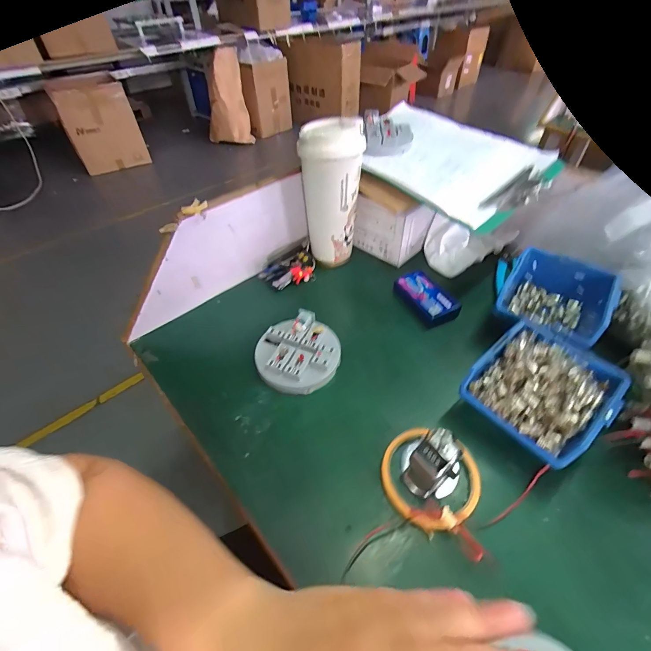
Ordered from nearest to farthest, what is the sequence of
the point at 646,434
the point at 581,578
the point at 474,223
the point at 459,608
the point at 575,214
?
the point at 459,608 → the point at 581,578 → the point at 646,434 → the point at 474,223 → the point at 575,214

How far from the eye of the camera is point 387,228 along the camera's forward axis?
530 millimetres

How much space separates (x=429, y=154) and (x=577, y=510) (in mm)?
476

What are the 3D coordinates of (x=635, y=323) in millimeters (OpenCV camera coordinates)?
(355, -2, 393)

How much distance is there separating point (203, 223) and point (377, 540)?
0.398 metres

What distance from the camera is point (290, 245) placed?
557mm

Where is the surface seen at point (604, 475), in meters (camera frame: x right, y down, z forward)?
(0.272, 0.146, 0.334)

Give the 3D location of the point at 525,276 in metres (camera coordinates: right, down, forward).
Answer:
(0.287, -0.070, 0.494)

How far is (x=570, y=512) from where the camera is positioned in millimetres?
313

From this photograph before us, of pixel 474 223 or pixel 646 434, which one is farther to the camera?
pixel 474 223

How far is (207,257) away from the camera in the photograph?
1.568 feet

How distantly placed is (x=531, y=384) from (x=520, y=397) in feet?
0.063

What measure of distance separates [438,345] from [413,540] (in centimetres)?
23.4

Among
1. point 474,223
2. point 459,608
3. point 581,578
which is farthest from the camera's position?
point 474,223

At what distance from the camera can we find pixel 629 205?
1.434 feet

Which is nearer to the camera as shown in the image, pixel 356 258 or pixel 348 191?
pixel 348 191

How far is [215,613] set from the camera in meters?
0.199

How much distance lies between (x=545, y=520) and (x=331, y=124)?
0.506 metres

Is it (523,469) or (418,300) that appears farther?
(418,300)

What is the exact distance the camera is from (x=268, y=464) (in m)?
0.355

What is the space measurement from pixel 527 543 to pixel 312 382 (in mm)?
249

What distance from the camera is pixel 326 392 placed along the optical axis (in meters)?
0.413

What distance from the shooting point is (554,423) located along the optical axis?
316 mm
